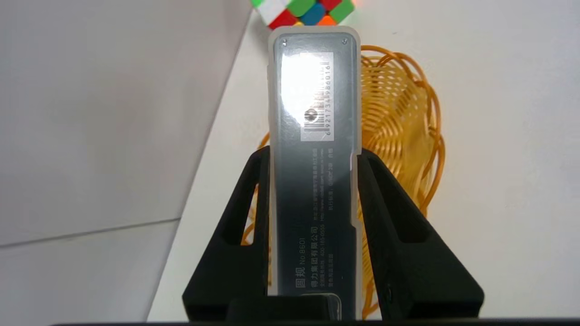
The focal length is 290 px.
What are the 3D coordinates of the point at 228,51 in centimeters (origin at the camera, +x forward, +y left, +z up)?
(28.1, 5.9, 11.0)

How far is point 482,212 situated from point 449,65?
100mm

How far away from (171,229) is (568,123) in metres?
0.34

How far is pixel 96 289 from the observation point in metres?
0.28

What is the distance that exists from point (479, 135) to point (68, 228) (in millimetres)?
309

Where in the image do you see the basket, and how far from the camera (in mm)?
[400, 122], 178 mm

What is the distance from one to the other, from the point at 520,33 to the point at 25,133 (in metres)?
0.31

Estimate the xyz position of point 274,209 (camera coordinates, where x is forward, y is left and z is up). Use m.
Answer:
(0.113, 0.006, -0.017)

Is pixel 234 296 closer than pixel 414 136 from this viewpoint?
Yes

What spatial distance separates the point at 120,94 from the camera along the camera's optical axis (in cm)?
21.8

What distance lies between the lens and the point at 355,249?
112 mm

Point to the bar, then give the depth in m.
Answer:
(315, 194), 0.112 m

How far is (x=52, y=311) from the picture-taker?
0.821 ft

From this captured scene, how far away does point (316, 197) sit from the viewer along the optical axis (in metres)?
0.11

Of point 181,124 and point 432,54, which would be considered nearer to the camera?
point 432,54

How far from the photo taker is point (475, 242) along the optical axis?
0.615 ft

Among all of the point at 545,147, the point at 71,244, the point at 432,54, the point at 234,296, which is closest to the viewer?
the point at 234,296

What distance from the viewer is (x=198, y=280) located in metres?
0.07

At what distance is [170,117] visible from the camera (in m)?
0.26
